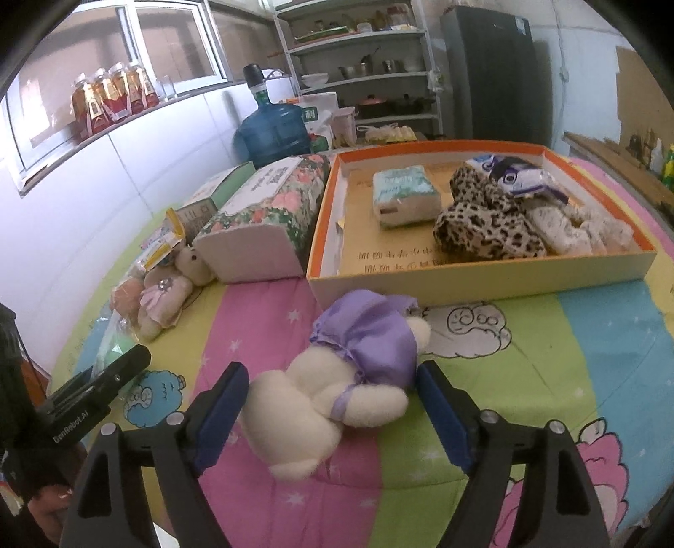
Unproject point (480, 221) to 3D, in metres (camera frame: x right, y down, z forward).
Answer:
(0.096, -0.048, 0.147)

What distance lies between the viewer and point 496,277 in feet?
0.41

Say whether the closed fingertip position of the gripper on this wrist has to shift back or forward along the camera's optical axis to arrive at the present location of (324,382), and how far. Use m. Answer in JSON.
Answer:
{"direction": "back", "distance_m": 0.027}

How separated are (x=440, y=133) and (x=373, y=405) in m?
2.08

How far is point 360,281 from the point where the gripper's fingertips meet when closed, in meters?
0.05

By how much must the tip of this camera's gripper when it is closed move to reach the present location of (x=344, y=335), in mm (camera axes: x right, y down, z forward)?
(3, -19, -21)

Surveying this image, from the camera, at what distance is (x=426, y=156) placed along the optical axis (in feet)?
0.91

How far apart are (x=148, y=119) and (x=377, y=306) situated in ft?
2.51

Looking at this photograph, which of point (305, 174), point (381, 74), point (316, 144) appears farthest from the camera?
point (381, 74)

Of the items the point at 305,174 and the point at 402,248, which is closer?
the point at 402,248

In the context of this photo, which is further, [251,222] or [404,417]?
[251,222]

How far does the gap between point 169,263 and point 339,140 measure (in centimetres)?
131.4

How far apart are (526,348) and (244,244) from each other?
196 millimetres

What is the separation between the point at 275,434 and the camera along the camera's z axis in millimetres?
91

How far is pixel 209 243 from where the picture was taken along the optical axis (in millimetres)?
180

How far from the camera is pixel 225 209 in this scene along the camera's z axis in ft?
0.62

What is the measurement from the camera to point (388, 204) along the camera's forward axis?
0.620 feet

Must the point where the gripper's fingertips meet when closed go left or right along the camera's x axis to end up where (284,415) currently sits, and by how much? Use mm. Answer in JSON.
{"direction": "left", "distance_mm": 21}

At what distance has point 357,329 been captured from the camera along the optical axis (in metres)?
0.11

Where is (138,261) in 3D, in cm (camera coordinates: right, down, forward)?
(-22.2, -3.8, 23.1)

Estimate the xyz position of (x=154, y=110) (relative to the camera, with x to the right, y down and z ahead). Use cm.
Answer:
(-49.5, -50.7, 44.1)

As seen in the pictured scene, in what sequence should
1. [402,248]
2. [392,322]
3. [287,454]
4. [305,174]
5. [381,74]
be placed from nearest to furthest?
1. [287,454]
2. [392,322]
3. [402,248]
4. [305,174]
5. [381,74]

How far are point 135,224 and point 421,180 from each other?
1.974ft

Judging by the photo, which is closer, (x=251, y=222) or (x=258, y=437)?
(x=258, y=437)

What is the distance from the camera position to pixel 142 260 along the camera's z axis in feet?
0.77

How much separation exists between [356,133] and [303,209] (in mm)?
1370

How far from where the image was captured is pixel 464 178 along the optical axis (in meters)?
0.17
